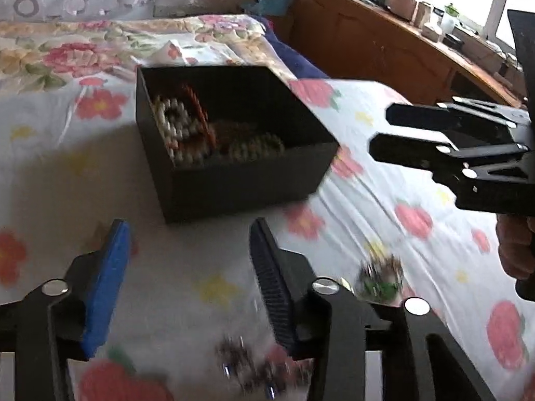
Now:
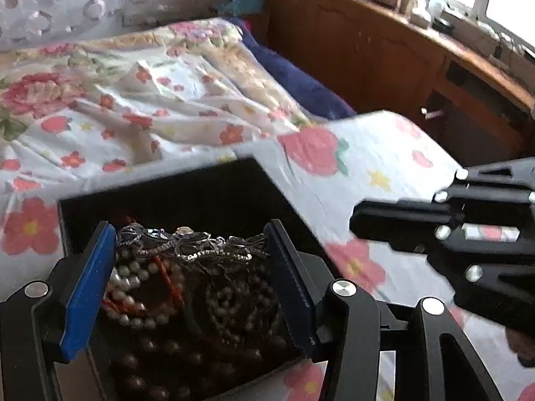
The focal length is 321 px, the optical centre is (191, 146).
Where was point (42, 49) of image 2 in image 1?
[81, 24]
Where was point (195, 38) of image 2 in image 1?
[221, 28]
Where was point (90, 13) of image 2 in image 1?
[124, 0]
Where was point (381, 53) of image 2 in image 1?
[392, 61]
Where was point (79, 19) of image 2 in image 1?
[113, 5]
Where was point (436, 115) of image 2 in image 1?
hidden
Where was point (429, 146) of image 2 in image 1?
hidden
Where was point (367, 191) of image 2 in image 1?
[352, 122]
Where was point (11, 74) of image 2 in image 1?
[52, 41]
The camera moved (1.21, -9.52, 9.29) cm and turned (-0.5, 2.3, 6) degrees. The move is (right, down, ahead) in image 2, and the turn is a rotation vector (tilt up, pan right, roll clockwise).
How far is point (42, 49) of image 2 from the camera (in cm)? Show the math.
Same point in image 1: (81, 24)
Lens distortion: too large to triangulate
Depth by eye ≈ 108.7 cm
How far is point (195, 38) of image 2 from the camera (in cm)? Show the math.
Same point in image 1: (221, 28)
Lens distortion: too large to triangulate
Depth by eye ≈ 116.3 cm
